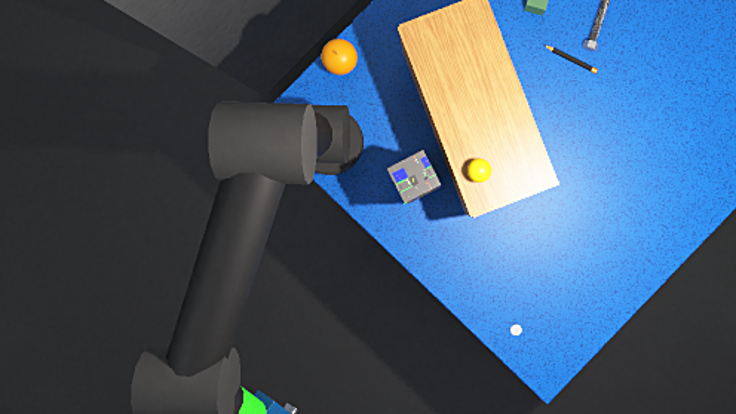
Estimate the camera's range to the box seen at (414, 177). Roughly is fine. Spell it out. one hundred six centimetres
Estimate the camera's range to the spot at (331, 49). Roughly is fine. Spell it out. one hundred twenty-two centimetres
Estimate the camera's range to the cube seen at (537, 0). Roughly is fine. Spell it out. one hundred twenty centimetres
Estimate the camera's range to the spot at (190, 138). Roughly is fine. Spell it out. two hundred twenty-two centimetres
